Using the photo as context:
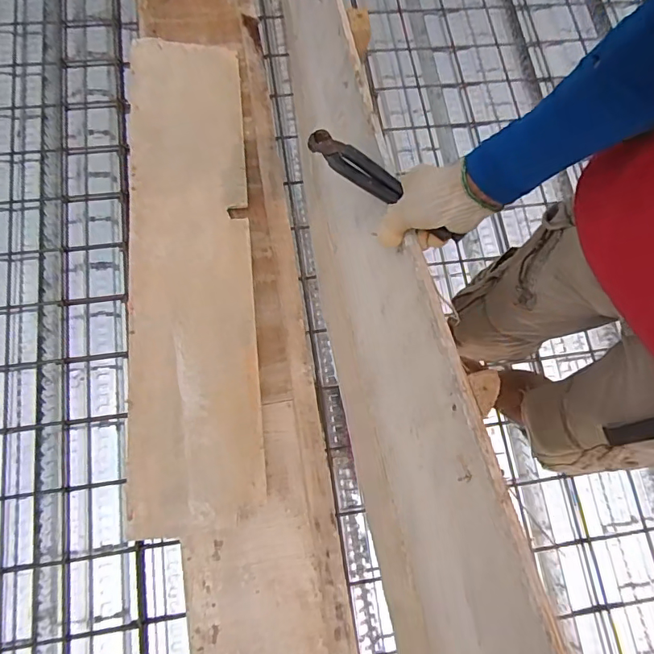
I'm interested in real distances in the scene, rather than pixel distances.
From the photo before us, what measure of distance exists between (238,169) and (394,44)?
2.313 feet

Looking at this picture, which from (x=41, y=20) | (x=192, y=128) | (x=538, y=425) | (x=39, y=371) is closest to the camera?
(x=538, y=425)

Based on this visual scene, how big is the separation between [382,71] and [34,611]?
172.9cm

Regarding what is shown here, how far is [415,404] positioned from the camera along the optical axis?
62.5cm

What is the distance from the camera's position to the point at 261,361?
1141 mm

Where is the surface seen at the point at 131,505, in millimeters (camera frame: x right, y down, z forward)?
(-416, 380, 1009)

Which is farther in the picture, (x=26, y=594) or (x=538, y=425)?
(x=26, y=594)

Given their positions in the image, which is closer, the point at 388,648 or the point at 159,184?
the point at 388,648

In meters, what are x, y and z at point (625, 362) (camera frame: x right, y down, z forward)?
(0.361, 0.043, 0.573)

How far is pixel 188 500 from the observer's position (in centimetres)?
103.0

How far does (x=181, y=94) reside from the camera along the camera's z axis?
4.422ft

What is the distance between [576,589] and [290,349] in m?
0.87

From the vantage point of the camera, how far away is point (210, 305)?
1171 mm

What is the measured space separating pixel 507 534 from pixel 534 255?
326mm

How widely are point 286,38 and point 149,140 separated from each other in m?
0.62

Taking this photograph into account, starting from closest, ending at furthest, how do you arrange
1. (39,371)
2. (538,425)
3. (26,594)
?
(538,425)
(26,594)
(39,371)

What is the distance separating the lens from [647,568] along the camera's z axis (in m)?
1.17

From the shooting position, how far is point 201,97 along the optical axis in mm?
1348

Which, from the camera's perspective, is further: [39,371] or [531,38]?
[531,38]

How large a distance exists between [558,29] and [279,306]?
52.20 inches

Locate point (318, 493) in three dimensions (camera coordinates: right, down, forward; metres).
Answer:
(-0.018, 0.363, 1.036)

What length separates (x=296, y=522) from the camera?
1.08 m

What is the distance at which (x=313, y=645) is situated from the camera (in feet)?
3.29
